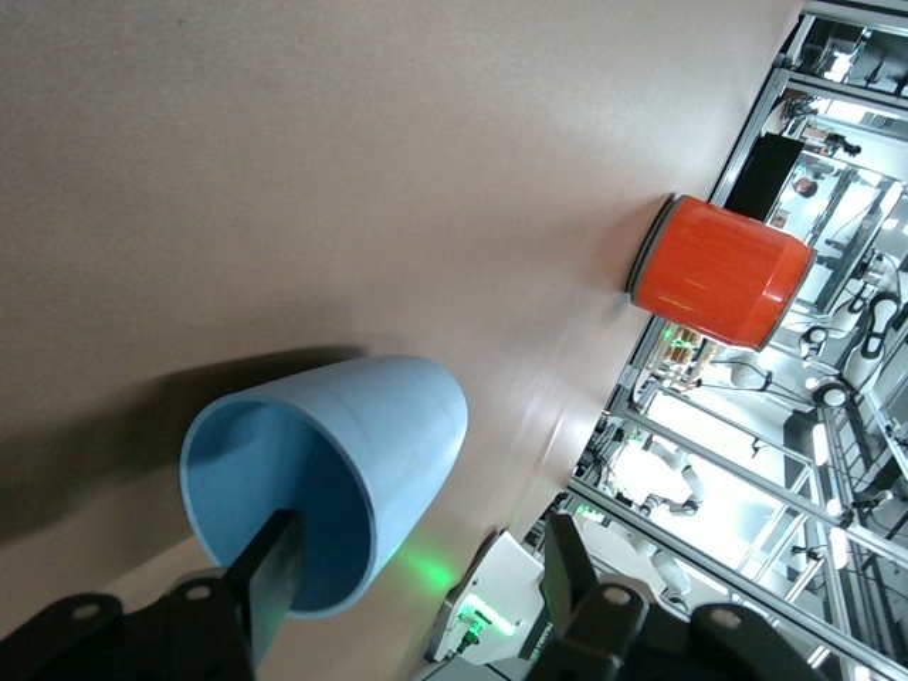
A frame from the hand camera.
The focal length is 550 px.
Input: Where's the small light-blue tapered cup at (351, 443) relative to the claw, left or right?
Output: Easy: left.
Input: distance from camera to the small light-blue tapered cup at (351, 443)?
Output: It's roughly 163 mm from the lens.
Input: Per the end effector's camera, does it need to go up or down to point at the small light-blue tapered cup at (351, 443)?
Output: Up, as the camera sees it.
